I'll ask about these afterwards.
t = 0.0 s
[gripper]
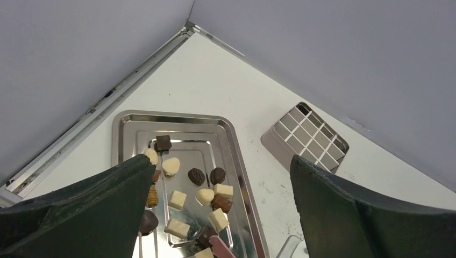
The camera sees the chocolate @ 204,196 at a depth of 42.0 cm.
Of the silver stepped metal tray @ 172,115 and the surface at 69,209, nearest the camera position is the surface at 69,209.
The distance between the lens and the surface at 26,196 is 33.9 cm.
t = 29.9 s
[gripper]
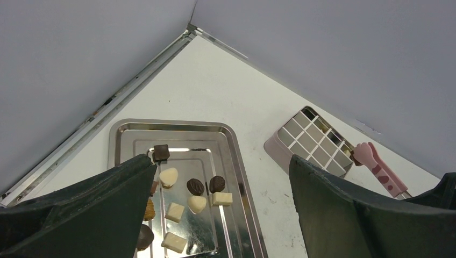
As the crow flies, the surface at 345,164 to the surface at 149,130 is 46.4 cm.
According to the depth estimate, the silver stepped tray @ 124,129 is 45.0 cm from the camera.
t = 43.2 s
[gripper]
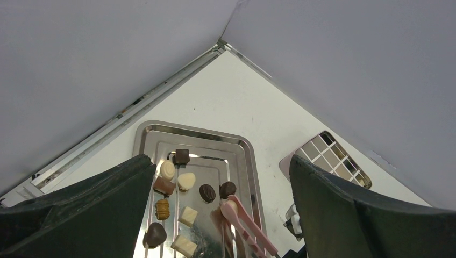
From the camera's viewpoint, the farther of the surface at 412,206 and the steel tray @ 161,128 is the steel tray @ 161,128.
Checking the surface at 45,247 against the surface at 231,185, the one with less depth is the surface at 45,247.
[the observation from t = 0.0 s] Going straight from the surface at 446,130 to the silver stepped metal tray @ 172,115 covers 82.2 cm.
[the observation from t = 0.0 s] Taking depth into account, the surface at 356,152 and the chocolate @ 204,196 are 53.5 cm apart.
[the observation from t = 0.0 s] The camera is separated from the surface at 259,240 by 42.3 cm.
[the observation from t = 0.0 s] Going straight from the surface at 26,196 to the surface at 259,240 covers 38.0 cm.
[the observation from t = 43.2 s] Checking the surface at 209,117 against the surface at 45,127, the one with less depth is the surface at 45,127.
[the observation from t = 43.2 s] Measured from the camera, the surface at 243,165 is 52.0 cm away.
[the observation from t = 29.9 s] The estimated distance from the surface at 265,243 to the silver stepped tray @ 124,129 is 34.4 cm.
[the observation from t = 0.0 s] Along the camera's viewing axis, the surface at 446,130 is 70.8 cm out.
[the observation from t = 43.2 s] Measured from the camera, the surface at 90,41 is 30.4 cm away.
